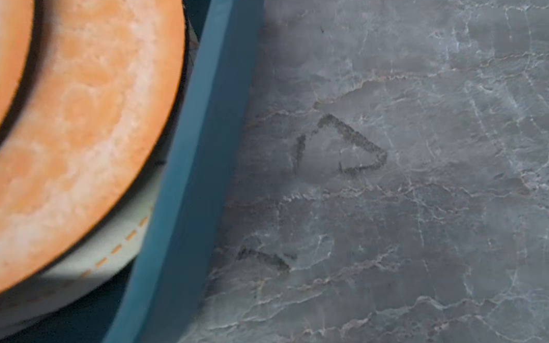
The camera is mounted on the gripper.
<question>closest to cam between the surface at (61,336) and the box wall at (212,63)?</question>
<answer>box wall at (212,63)</answer>
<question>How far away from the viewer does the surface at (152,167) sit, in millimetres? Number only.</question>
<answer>175</answer>
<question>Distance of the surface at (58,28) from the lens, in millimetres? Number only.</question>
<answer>180</answer>
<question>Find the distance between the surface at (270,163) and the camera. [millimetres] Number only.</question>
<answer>187</answer>
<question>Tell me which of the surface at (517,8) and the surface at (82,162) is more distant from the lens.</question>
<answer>surface at (517,8)</answer>
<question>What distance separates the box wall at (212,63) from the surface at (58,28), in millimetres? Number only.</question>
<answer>97</answer>
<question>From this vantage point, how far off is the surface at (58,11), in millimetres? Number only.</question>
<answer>182</answer>
